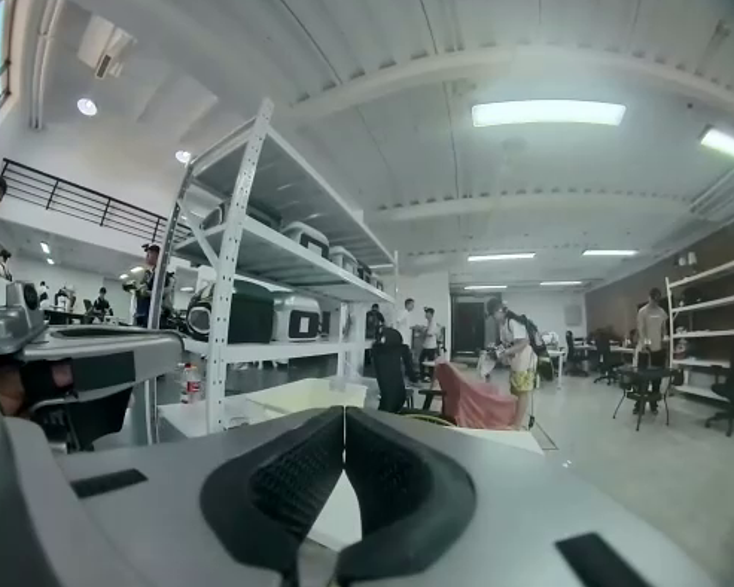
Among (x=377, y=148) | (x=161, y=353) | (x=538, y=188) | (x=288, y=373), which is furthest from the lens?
(x=288, y=373)

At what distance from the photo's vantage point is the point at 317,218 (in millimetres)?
1450

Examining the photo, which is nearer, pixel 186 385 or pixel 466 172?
pixel 186 385

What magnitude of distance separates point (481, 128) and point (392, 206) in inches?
61.87

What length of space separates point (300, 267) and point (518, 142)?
180.7cm

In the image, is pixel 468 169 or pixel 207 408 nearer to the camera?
pixel 207 408

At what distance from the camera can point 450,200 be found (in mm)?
2842

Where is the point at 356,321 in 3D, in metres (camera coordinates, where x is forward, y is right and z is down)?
(2.524, -0.117, 0.313)

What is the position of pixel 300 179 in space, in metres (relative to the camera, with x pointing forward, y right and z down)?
(1.035, -0.330, -0.577)

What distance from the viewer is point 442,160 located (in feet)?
7.033

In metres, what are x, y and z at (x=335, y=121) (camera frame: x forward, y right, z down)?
(1.692, -0.248, -1.513)

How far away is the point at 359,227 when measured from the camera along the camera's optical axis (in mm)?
1565

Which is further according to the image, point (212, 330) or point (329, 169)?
point (329, 169)

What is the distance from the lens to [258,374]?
11.471 ft

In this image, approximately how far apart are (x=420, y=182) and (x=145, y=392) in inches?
119.40

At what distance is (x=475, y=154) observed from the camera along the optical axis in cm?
200.0

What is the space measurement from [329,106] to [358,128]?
47.4cm

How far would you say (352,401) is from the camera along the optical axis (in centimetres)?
76.0

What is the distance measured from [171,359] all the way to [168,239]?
1.109m

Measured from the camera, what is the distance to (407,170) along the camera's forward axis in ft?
7.672

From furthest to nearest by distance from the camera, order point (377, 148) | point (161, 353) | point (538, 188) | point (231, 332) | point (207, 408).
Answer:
point (538, 188) > point (377, 148) > point (231, 332) > point (207, 408) > point (161, 353)

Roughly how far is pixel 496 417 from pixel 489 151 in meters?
2.477

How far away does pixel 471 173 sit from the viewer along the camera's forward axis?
2.294 m
